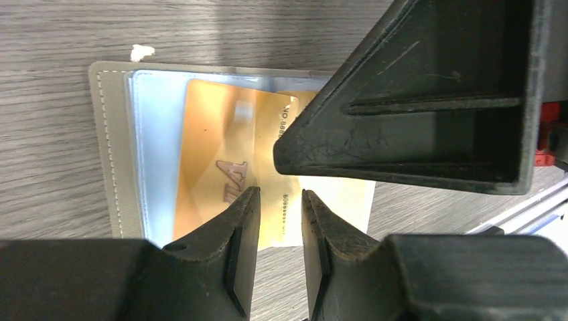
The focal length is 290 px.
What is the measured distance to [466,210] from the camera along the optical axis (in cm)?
29.4

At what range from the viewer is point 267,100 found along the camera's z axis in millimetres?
138

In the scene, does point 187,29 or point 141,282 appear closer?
point 141,282

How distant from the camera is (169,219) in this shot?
13.6 cm

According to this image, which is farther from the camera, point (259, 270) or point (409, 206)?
point (409, 206)

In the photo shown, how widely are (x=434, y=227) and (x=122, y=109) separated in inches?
10.75

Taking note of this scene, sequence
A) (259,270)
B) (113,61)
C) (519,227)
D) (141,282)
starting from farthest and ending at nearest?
1. (519,227)
2. (259,270)
3. (113,61)
4. (141,282)

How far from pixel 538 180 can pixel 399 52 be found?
40.8 cm

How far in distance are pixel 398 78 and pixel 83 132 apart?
122mm

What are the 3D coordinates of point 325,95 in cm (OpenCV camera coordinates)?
(1.5, -2.3, 10.1)

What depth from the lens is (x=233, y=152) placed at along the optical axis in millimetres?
139

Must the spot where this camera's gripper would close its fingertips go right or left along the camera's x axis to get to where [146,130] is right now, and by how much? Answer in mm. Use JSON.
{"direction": "left", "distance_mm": 56}

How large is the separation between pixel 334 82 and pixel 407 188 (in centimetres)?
16.8

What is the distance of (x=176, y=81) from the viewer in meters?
0.121

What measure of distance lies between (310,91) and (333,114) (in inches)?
1.99

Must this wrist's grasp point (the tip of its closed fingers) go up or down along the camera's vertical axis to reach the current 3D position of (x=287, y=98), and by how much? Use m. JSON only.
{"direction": "up", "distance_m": 0.049}

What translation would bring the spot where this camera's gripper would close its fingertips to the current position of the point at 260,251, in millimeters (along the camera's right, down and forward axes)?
(-12, 37, 29)

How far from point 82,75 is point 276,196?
0.103m

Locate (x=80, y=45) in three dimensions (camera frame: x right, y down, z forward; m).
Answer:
(-0.078, -0.045, 0.109)

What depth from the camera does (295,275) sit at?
0.652 ft

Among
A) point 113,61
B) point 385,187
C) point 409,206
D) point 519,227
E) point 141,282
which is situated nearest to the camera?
point 141,282

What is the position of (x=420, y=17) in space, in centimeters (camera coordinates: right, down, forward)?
(4.0, -4.3, 8.4)

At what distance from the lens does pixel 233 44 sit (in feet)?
0.450

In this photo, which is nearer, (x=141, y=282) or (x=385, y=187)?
(x=141, y=282)

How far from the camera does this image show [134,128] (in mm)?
121

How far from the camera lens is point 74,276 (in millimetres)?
32

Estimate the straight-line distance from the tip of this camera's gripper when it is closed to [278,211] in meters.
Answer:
0.015
